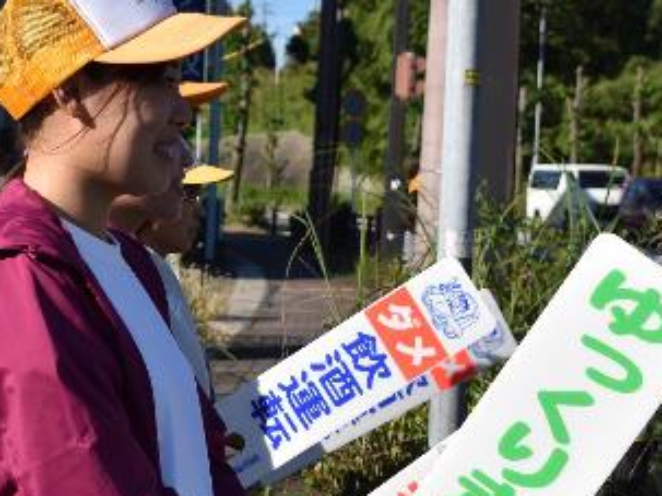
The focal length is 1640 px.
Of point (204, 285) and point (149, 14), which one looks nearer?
point (149, 14)

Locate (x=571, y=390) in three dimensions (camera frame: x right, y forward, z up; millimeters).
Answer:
(366, 2494, -216)

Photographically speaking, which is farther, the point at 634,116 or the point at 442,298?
the point at 634,116

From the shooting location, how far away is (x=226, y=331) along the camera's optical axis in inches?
524

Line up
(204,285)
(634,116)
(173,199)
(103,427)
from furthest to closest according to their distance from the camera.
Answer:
(634,116), (204,285), (173,199), (103,427)

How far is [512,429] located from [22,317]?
0.97m

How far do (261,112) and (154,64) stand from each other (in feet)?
194

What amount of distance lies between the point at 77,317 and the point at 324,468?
9.35 feet

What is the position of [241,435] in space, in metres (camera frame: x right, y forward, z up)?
(-0.18, 3.35, -0.39)

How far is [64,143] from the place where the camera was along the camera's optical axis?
1972mm

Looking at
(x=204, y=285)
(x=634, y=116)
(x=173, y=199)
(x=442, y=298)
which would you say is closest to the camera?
(x=173, y=199)

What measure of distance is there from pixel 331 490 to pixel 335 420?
4.14ft

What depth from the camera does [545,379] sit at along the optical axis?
249 cm

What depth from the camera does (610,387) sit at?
98.5 inches

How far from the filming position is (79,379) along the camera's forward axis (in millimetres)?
1725

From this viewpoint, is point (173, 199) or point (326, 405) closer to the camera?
point (173, 199)

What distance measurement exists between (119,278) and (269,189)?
48.2 m

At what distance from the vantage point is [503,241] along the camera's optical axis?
15.0ft

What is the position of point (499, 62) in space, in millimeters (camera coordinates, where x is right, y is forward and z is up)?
(739, 7267, 815)

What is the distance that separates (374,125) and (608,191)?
51.1 m

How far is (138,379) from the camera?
1.84 m

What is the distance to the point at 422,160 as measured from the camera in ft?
20.1

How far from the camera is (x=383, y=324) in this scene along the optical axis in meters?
3.30
